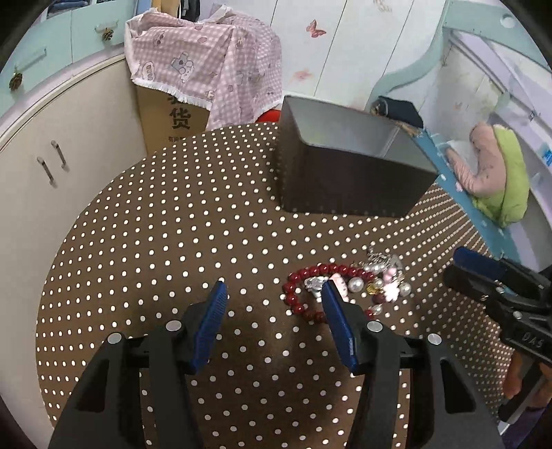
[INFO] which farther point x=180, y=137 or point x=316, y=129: point x=180, y=137
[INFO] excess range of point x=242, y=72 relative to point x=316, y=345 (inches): 19.6
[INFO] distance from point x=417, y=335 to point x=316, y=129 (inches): 8.8
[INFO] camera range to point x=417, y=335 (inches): 5.2
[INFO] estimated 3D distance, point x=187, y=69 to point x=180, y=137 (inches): 13.8
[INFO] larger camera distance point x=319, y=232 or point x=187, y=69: point x=187, y=69
